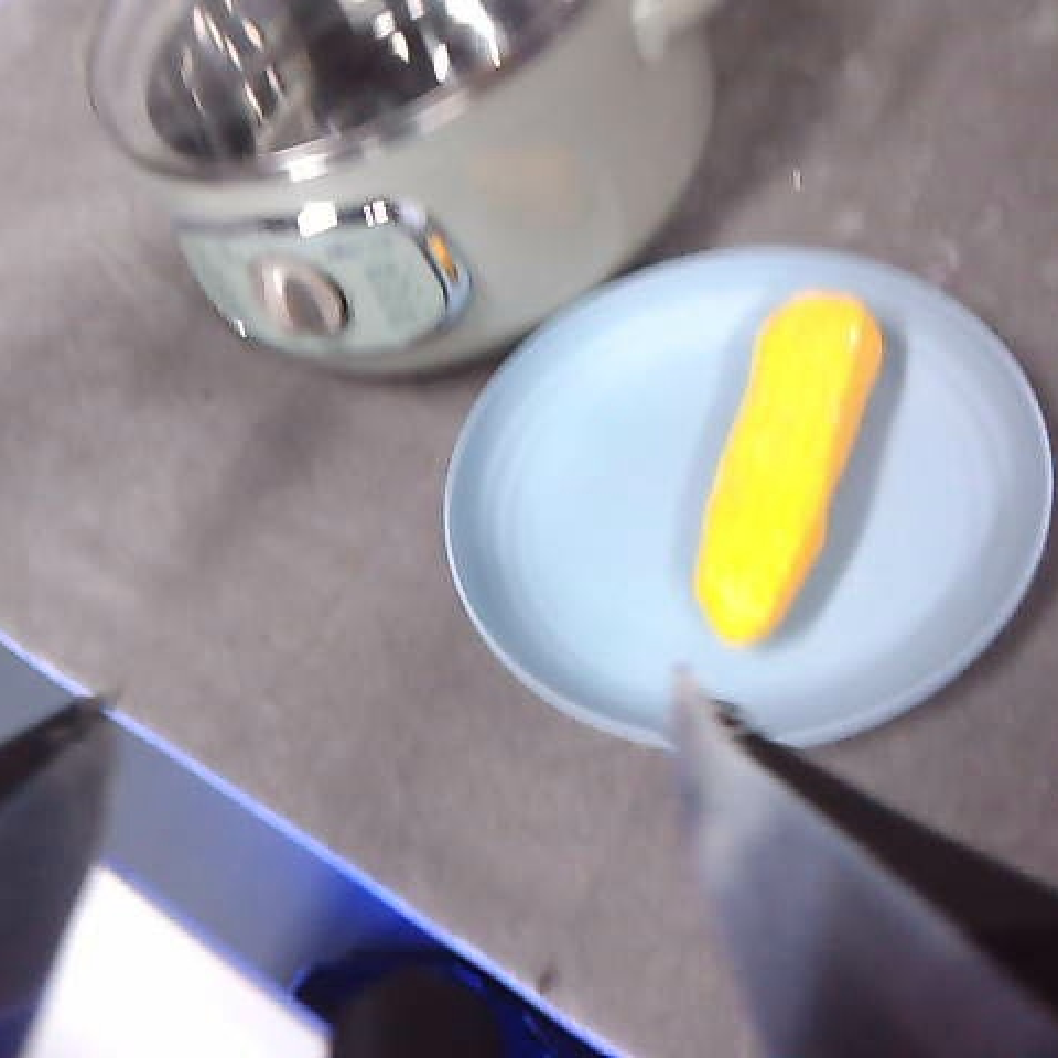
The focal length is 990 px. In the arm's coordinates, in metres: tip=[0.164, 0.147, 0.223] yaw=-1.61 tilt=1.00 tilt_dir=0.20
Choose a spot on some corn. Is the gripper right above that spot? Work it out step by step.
Corn: pixel (790, 463)
Going straight down, the gripper lands at: (637, 979)
Error right in the image ≈ 0.074 m
Error up in the image ≈ 0.145 m
Image right, in the arm's axes = (cos(yaw), sin(yaw)) = (cos(-1.61), sin(-1.61)) = (-0.039, -0.999)
Image up, in the arm's axes = (-sin(yaw), cos(yaw)) = (0.999, -0.039)
Move = error right * image right + error up * image up = 0.074 * (-0.039, -0.999) + 0.145 * (0.999, -0.039) = (0.142, -0.080) m
Target = tip + move = (0.164, 0.147) + (0.142, -0.080) = (0.306, 0.067) m
Length of the move = sqrt(0.142^2 + (-0.080)^2) = 0.163 m
Lined up (within 0.02 m)? 0.163 >= 0.02, so no
